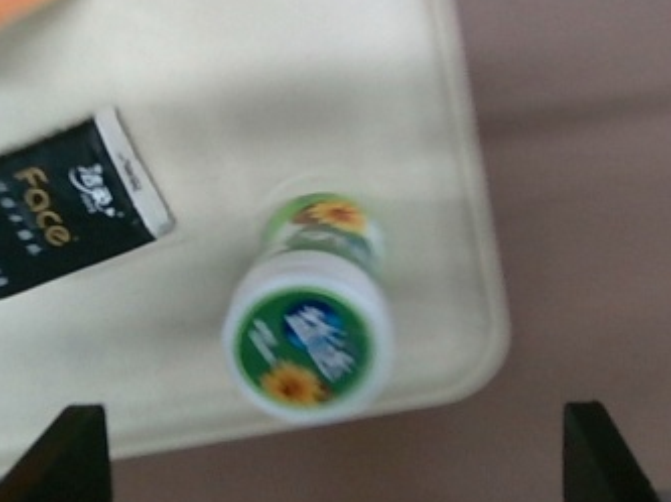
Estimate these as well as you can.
How far do I need to slide sideways to line up with the black packet at 57,204?
[A] right 11.8 centimeters
[B] left 11.8 centimeters

[B] left 11.8 centimeters

How much should the claw move across and up or down to aim at the tray at 277,57?
[A] right 3.6 centimeters / down 6.7 centimeters
[B] left 3.6 centimeters / up 6.7 centimeters
[C] left 3.6 centimeters / down 6.7 centimeters
[D] right 3.6 centimeters / up 6.7 centimeters

[B] left 3.6 centimeters / up 6.7 centimeters

What's the vertical misalignment between the gripper heading and the black packet at 57,204, seen in the wrist cam, in cm?

up 1.2 centimeters

Ignoring left-right and up-down, how far ahead of the fingers along the tool axis is the tray at 277,57?
[A] 76.6 centimeters
[B] 27.2 centimeters
[C] 16.2 centimeters
[D] 45.6 centimeters

[C] 16.2 centimeters

